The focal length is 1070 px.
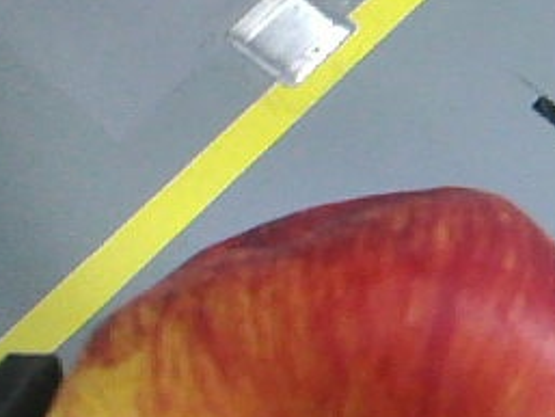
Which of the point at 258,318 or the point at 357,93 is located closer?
the point at 258,318

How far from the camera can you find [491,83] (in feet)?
4.063

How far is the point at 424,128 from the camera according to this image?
4.020 feet

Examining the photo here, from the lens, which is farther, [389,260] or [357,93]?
[357,93]

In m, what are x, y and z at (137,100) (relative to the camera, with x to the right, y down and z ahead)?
(-0.166, -0.130, 1.289)

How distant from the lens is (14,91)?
1316mm

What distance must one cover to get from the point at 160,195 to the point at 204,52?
193mm

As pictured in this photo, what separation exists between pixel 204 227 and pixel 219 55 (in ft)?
0.747

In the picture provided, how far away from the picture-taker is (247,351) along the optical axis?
3.81 inches

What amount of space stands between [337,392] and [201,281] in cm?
1.8

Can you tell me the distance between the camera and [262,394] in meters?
0.096

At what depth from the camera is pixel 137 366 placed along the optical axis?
0.329 feet

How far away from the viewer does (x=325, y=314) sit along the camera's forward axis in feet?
0.316

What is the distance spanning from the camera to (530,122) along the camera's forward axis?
1.211 m

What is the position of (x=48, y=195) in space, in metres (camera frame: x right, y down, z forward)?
(-0.259, -0.016, 1.253)

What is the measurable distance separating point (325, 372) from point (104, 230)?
3.767 ft

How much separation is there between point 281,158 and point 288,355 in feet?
3.745

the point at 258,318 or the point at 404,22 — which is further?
the point at 404,22

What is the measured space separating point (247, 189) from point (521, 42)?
373 mm

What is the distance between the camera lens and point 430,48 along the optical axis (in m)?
1.269

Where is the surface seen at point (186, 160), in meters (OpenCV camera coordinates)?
(-0.104, -0.056, 1.249)
